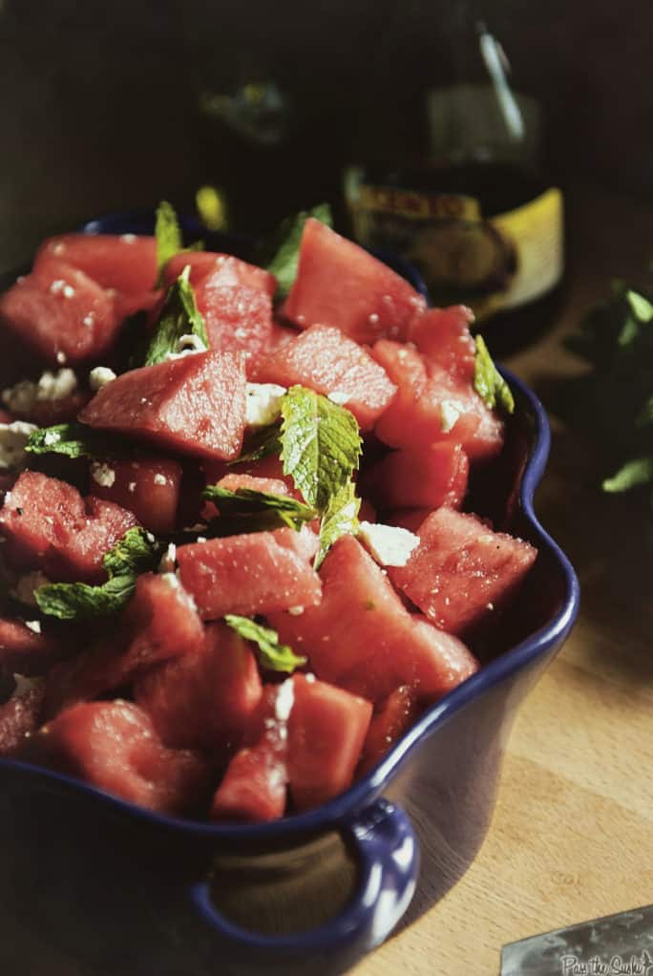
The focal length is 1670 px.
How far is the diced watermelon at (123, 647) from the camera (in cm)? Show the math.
Opposite edges: (43, 701), (200, 616)
Real size ≈ 4.4 cm
Size in the image = √((200 - 43)² + (701 - 616)²) = 179 px
Distance = focal length × real size / size in the image = 1670 × 4.4 / 179 = 41.1 cm
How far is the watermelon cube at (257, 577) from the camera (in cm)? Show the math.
Opposite edges: (181, 585), (311, 567)
Real size ≈ 3.2 cm
Size in the image = √((311 - 181)² + (585 - 567)²) = 131 px
Distance = focal length × real size / size in the image = 1670 × 3.2 / 131 = 40.8 cm
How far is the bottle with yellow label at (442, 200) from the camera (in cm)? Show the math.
Opposite edges: (349, 166), (546, 328)
Real size ≈ 10.7 cm
Size in the image = √((546 - 349)² + (328 - 166)²) = 255 px
Distance = focal length × real size / size in the image = 1670 × 10.7 / 255 = 70.1 cm
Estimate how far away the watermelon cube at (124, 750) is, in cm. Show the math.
Opposite edges: (67, 707), (191, 807)
Real size ≈ 3.8 cm
Size in the image = √((191 - 67)² + (807 - 707)²) = 159 px
Distance = focal length × real size / size in the image = 1670 × 3.8 / 159 = 39.9 cm
